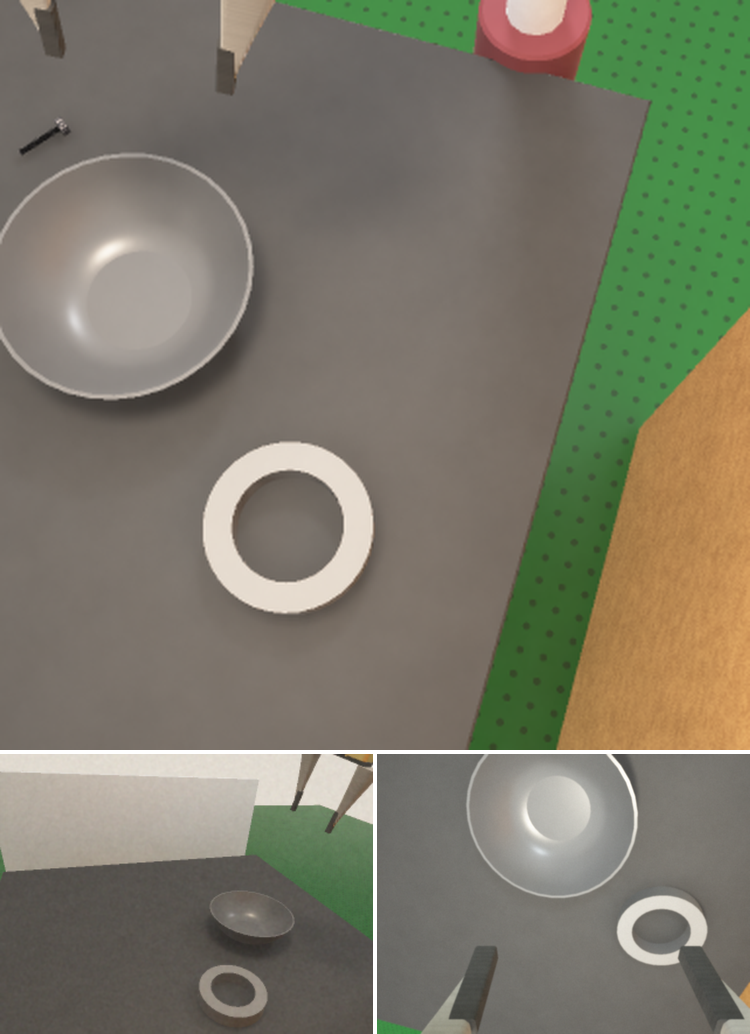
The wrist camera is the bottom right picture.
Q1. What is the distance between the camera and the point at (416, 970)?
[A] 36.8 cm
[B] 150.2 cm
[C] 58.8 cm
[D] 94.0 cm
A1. [C] 58.8 cm

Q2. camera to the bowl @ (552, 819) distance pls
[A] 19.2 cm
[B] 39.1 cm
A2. [B] 39.1 cm

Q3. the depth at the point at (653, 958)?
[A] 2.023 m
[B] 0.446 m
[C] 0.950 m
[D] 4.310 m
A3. [B] 0.446 m

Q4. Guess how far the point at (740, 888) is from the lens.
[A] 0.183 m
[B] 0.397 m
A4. [B] 0.397 m

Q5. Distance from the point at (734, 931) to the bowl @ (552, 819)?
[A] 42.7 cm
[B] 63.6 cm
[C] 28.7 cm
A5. [C] 28.7 cm

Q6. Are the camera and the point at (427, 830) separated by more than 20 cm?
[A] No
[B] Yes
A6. [B] Yes

